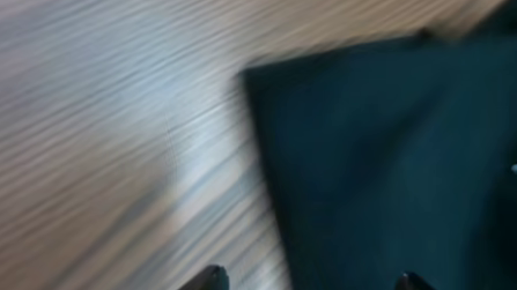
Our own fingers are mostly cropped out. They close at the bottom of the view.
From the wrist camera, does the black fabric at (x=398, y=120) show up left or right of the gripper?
Right.
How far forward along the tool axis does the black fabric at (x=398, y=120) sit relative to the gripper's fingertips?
About 5.4 in.
